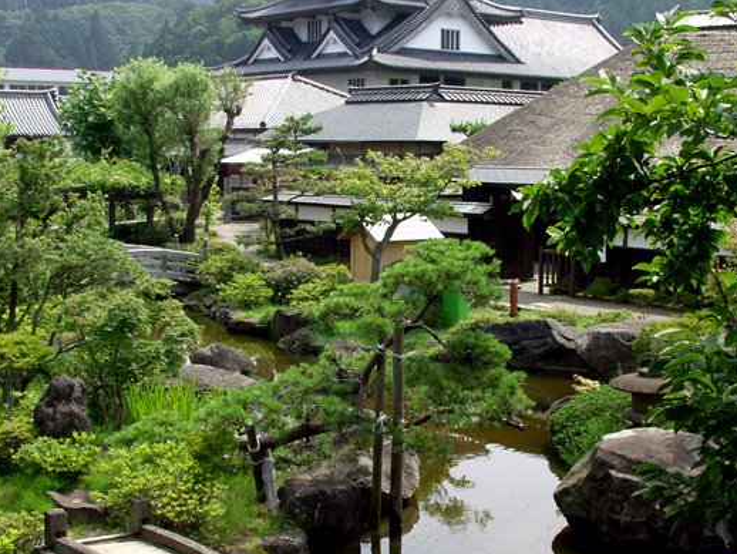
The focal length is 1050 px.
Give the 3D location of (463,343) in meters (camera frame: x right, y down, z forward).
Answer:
(1.01, 0.71, 11.08)

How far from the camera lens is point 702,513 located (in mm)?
3369

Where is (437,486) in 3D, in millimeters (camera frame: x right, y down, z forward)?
(868, 2625, 13107)

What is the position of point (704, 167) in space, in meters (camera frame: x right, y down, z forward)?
(1.20, -0.39, 3.68)

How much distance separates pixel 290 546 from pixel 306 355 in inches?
367

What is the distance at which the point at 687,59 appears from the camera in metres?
3.59

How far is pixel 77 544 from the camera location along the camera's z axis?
910 centimetres

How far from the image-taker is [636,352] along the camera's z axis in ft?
51.8

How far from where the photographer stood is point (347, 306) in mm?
11285

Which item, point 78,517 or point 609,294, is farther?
point 609,294

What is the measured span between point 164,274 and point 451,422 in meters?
15.9

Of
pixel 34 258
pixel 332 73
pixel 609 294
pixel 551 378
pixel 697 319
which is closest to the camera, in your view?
pixel 697 319

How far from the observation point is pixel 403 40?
43.9 m

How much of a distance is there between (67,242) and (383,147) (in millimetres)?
21485

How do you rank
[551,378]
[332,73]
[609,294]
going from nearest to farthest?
[551,378] → [609,294] → [332,73]

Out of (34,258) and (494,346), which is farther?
(34,258)

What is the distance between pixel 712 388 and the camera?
340cm

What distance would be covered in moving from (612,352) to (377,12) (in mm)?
34399

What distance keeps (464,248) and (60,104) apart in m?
29.1

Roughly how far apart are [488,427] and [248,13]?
41060mm

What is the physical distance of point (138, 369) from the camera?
13.1 m

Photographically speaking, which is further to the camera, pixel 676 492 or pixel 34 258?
pixel 34 258

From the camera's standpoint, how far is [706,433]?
322cm
